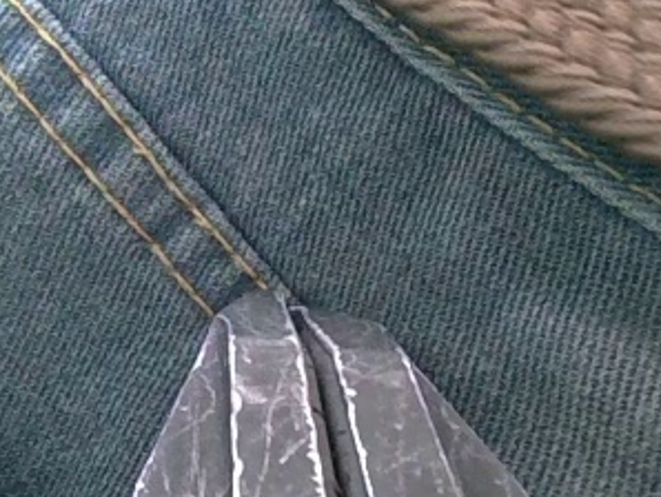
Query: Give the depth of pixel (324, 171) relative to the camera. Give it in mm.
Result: Maybe 105mm.
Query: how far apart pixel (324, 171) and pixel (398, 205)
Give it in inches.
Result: Roughly 0.4in in a straight line.
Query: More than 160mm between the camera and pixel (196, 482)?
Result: nope
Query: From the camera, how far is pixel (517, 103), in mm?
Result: Its depth is about 103mm.
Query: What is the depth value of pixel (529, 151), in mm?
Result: Maybe 103mm.
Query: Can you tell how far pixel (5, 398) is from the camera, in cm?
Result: 9.6cm or so.
